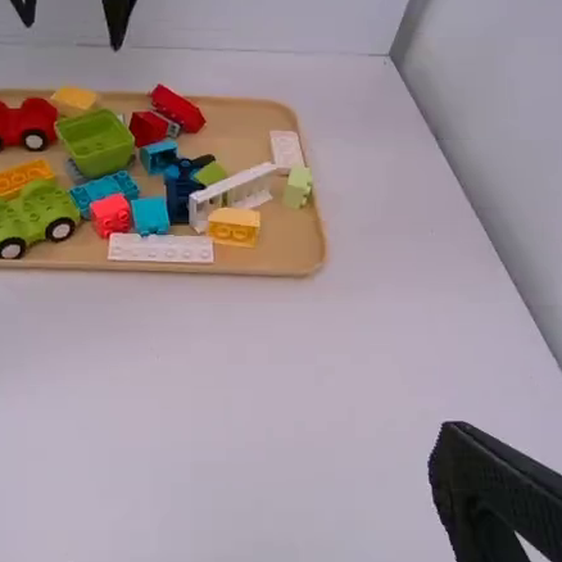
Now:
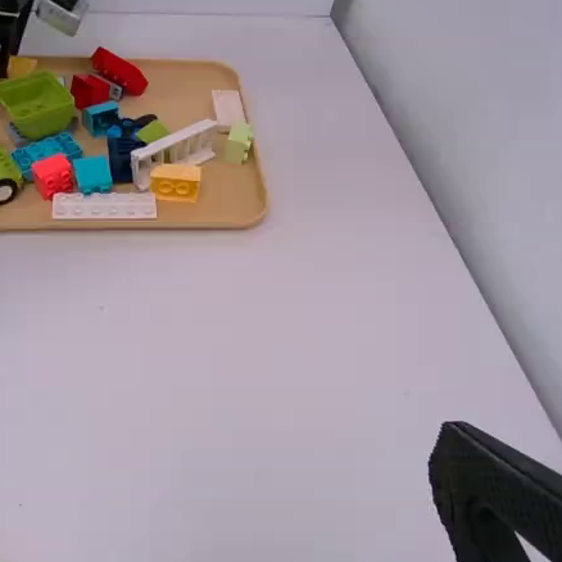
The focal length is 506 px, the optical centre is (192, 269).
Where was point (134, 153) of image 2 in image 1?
[192, 195]
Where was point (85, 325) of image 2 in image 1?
[138, 372]
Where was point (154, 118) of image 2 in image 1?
[212, 159]
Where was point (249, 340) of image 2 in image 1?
[307, 398]
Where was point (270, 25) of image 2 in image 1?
[328, 63]
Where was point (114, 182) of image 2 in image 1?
[171, 224]
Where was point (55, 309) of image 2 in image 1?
[109, 355]
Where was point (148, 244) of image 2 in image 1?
[203, 289]
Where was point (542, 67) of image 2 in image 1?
out of view
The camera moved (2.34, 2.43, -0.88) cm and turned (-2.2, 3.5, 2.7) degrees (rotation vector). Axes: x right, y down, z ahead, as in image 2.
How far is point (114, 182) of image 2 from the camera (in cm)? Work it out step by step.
Match in image 1: (171, 224)
Lens distortion: small
Corrected for the turn = (171, 224) rotated by (2.2, -3.5, -2.7) degrees = (137, 206)
Parallax in y = 206 − 182 = 24 px
Pixels from centre = 206 − 269 = -63 px
Depth = (focal length × move down − pixels from centre × move ahead) ÷ parallax = (506 × 2.43 − (-63) × (-0.88)) ÷ 24 = (1229.58 − 55.44) ÷ 24 = 1174.14 ÷ 24 = 48.9 cm
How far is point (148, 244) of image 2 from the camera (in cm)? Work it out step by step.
Match in image 1: (203, 289)
Lens distortion: small
Corrected for the turn = (203, 289) rotated by (2.2, -3.5, -2.7) degrees = (173, 270)
Parallax in y = 270 − 244 = 26 px
Pixels from centre = 270 − 269 = 1 px
Depth = (focal length × move down − pixels from centre × move ahead) ÷ parallax = (506 × 2.43 − 1 × (-0.88)) ÷ 26 = (1229.58 − (-0.88)) ÷ 26 = 1230.46 ÷ 26 = 47.3 cm
